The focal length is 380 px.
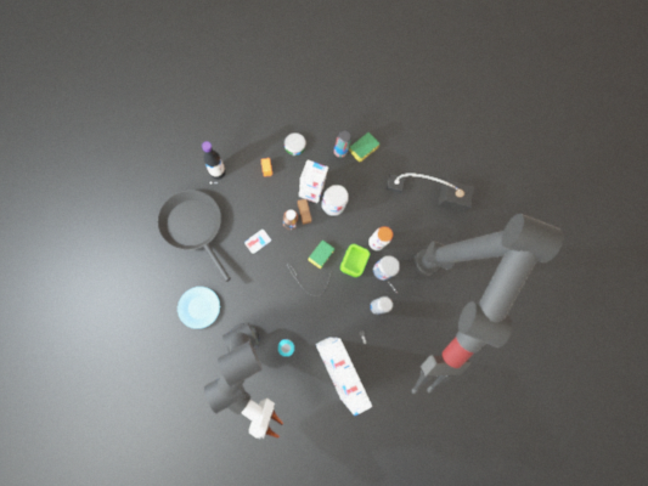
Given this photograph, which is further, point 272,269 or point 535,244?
point 272,269

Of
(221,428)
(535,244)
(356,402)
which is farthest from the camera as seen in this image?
(221,428)

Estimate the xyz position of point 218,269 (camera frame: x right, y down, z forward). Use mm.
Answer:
(-390, 96, 1393)

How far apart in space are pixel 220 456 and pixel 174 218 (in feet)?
2.880

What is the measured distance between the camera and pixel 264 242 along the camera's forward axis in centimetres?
149.2

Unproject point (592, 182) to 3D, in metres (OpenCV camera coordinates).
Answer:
(1.158, -0.261, 1.687)

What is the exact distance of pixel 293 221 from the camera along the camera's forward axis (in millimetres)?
1431

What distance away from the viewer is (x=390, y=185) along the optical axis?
1.567 metres

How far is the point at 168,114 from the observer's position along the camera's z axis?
62.25 inches

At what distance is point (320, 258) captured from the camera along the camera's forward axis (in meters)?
1.468

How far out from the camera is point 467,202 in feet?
5.026

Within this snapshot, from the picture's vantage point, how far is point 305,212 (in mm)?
1512

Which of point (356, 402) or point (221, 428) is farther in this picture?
point (221, 428)

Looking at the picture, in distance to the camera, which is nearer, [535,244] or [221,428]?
[535,244]

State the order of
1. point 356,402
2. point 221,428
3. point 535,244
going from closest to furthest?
point 535,244, point 356,402, point 221,428

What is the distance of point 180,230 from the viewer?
147.0cm

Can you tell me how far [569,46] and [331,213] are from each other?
1.441m

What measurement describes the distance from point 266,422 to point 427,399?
613 millimetres

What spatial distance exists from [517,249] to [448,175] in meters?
0.878

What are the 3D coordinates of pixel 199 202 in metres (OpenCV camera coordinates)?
(-0.495, -0.163, 1.502)

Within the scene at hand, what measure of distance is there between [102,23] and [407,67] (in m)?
1.379

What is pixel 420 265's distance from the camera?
58.80 inches

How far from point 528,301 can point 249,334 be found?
42.78 inches
